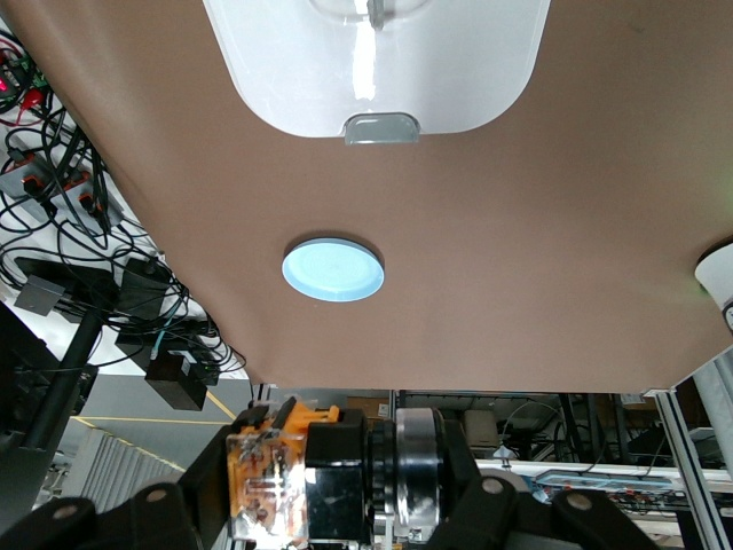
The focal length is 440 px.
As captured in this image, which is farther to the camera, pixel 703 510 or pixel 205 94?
pixel 703 510

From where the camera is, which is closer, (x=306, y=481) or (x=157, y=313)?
(x=306, y=481)

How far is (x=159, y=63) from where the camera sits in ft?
1.654

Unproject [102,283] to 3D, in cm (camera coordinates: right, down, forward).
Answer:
(-55.2, 1.4, 91.0)

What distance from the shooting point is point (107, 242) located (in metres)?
0.742

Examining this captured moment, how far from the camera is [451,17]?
1.001ft

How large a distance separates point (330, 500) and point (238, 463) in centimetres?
3.0

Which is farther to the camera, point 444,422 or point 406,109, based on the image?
point 406,109

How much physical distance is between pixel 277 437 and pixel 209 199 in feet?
2.032

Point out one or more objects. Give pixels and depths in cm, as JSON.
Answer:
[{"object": "box", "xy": [458, 69], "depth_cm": 33.6}]

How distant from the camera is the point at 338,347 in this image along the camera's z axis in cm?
110.0

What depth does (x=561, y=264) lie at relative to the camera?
2.549ft

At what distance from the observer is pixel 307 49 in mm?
330

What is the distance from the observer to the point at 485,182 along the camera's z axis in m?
0.630

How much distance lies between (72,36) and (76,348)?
2.022 feet

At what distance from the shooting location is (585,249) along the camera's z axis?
0.741 metres

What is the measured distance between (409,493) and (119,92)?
0.590 metres

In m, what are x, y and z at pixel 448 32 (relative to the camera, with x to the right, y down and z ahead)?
(0.057, -0.174, 0.314)
